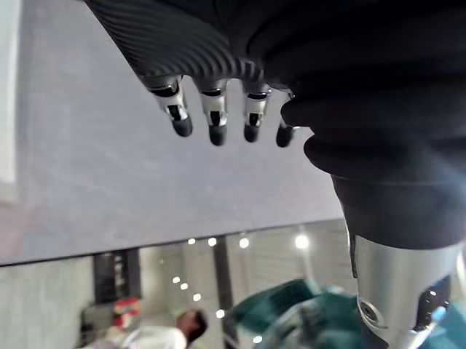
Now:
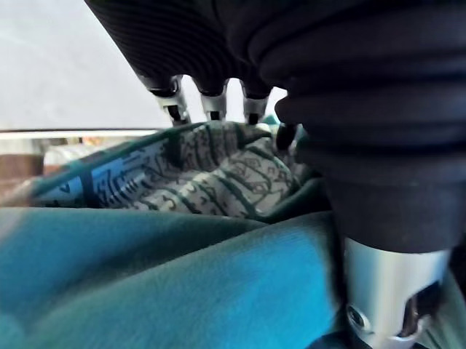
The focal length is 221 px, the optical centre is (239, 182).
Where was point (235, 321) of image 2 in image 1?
out of view
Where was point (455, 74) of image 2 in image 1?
on the gripper
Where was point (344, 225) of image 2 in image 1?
on the gripper
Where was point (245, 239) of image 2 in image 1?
out of view
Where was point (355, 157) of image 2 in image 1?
on the gripper
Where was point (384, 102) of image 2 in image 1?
on the gripper
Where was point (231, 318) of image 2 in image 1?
out of view
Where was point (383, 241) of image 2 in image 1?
on the gripper
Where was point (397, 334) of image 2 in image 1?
on the gripper
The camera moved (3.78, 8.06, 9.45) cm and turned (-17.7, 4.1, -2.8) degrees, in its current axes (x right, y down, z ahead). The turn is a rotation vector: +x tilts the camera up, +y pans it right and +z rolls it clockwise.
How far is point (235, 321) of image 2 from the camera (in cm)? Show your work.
Same point in image 1: out of view, so can't triangulate
Depth ~ 6.1 cm
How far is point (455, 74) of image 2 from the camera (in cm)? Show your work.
Same point in image 1: it moves with the camera, so can't triangulate
Depth ~ 4.7 cm
